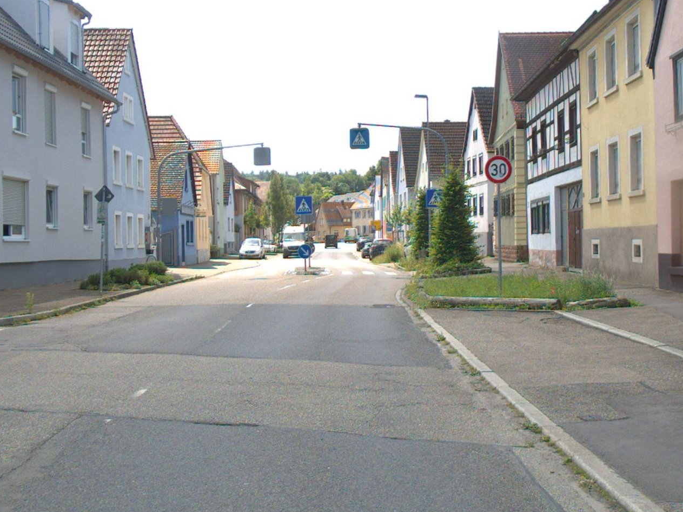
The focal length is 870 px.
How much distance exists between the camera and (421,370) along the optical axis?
1030 centimetres

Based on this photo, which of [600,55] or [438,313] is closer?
[438,313]

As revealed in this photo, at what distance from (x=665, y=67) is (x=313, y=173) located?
19532mm

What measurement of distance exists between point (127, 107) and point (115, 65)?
214cm

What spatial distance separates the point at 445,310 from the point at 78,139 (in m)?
17.3

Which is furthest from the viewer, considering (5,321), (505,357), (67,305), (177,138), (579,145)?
(177,138)

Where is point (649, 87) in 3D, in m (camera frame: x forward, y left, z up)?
(21.55, -7.63, 3.97)

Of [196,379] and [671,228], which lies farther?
[671,228]

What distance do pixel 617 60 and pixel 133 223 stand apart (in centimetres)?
2239

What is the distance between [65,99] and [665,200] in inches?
771

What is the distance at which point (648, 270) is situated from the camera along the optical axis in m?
22.0

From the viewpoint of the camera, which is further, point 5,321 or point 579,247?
point 579,247

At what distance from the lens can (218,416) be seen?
760 centimetres

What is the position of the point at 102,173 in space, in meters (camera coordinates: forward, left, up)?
(33.09, 9.08, 2.97)

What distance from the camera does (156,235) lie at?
4141 cm

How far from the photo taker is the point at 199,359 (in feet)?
36.5

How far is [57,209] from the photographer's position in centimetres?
2857

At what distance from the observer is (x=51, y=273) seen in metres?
28.1

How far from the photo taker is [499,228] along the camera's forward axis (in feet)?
157

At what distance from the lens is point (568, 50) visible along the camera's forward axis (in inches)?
1121

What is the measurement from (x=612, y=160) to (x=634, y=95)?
284 centimetres

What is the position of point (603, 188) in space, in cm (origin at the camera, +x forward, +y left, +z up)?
(2592, -779, 191)

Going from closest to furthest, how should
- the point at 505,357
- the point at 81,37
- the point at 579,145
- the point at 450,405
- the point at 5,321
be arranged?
the point at 450,405
the point at 505,357
the point at 5,321
the point at 579,145
the point at 81,37
